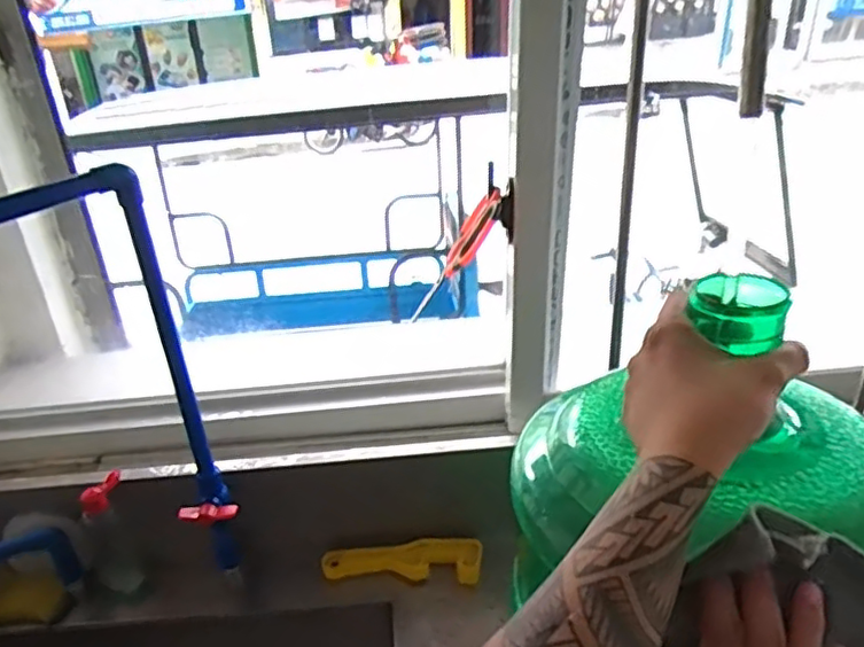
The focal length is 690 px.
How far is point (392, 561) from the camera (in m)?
0.896
